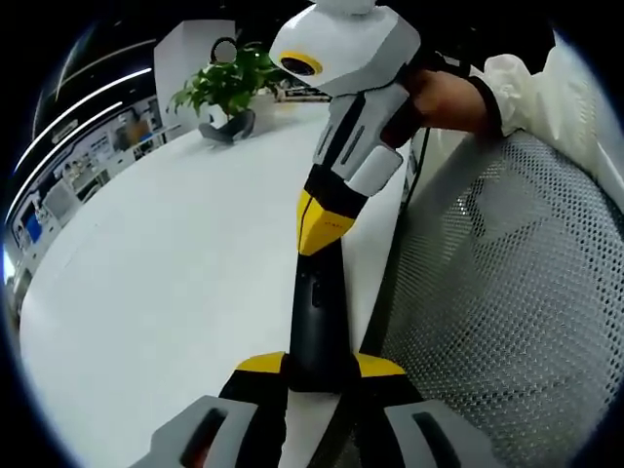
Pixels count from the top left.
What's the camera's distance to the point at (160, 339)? Approximately 12.7 cm.
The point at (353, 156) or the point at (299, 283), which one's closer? Should be the point at (353, 156).
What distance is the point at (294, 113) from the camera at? I'd estimate 79.8 cm.
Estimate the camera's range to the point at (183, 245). It's about 20.8 cm away.
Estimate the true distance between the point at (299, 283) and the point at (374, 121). Approximately 11.4 cm.
